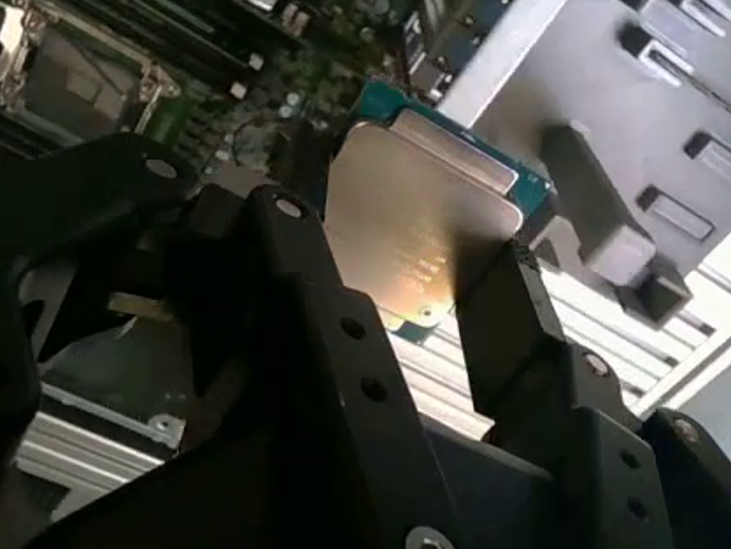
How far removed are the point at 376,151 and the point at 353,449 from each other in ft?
0.254

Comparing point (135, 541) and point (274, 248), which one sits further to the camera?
point (274, 248)

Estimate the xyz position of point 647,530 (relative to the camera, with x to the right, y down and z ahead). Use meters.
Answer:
(0.033, 0.030, 0.080)

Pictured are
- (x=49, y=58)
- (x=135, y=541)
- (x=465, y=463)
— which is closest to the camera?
(x=135, y=541)

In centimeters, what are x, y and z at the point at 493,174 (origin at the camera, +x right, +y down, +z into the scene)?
(2.6, -2.0, 13.8)

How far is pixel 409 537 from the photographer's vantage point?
0.207 feet

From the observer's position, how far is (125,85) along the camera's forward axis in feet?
1.382

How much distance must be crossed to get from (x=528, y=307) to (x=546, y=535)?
0.057 meters

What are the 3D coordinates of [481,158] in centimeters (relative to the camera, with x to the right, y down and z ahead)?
(2.3, -2.3, 13.7)

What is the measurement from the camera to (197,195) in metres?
0.111

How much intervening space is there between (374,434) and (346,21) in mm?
366

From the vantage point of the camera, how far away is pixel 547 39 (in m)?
0.416

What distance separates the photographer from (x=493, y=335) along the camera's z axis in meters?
0.140

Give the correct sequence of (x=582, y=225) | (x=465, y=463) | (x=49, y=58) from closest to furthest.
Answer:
(x=465, y=463)
(x=582, y=225)
(x=49, y=58)

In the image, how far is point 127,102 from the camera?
42.7cm

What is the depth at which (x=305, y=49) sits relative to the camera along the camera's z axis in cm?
40.9

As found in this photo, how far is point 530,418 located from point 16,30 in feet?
1.313

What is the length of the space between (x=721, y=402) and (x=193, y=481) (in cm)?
193.6

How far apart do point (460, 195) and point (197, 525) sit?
0.090 metres

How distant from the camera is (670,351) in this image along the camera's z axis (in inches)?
22.15

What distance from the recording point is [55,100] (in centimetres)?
42.7

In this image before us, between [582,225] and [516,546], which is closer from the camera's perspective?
[516,546]
